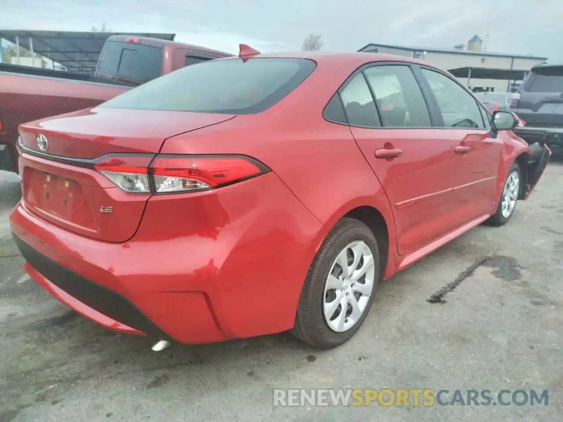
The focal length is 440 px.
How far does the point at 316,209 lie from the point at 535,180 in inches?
167

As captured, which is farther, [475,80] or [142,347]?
[475,80]

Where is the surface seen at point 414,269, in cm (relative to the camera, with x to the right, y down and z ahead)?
(106, 46, 348)

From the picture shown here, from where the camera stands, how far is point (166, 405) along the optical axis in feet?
6.40

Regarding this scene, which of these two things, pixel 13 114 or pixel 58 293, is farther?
pixel 13 114

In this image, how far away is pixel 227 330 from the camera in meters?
1.85

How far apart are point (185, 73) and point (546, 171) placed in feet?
24.6

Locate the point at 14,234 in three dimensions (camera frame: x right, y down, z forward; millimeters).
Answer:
(-1398, 123, 2307)

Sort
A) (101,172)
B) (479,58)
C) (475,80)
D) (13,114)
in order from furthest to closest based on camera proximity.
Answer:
(479,58) > (475,80) > (13,114) > (101,172)

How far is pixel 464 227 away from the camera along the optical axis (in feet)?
11.9

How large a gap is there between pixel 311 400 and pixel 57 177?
1.52 m

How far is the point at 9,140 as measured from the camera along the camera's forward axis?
4.21 meters

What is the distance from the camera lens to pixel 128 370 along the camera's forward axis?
2178 mm

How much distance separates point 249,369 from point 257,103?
4.31ft

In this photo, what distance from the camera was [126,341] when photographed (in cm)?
241

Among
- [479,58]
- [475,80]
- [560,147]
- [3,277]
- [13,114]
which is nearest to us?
[3,277]

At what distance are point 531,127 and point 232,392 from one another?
831cm

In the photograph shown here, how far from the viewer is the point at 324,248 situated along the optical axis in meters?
2.11

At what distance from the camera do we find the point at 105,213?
1737mm

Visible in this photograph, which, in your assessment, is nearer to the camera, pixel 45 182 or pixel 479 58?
pixel 45 182

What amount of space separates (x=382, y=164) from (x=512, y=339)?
124 centimetres

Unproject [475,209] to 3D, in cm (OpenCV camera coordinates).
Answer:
(165, -2, 374)

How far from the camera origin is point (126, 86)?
5.23m
